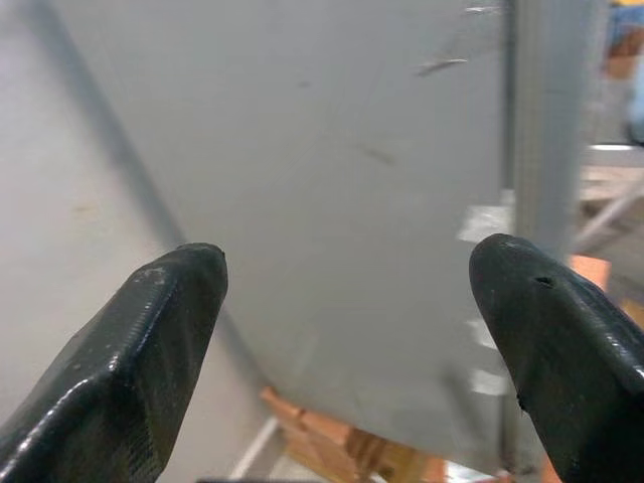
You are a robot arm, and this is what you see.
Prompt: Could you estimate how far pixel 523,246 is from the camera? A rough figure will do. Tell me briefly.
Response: Roughly 3 inches.

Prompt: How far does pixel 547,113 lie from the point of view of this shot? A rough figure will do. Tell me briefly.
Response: Somewhere near 9 inches.

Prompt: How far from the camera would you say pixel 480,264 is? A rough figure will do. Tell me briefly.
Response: 4 inches or so.

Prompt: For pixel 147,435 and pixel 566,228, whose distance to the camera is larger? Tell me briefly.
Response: Pixel 566,228 sits farther back.

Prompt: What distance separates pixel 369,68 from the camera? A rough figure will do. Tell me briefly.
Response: 11 inches from the camera.

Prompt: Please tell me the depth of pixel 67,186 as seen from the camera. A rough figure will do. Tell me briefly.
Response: Somewhere near 19 inches.

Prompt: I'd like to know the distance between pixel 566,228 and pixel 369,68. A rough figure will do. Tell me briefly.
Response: Around 7 inches, point to point.

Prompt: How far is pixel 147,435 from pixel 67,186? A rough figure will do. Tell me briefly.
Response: Around 20 inches.

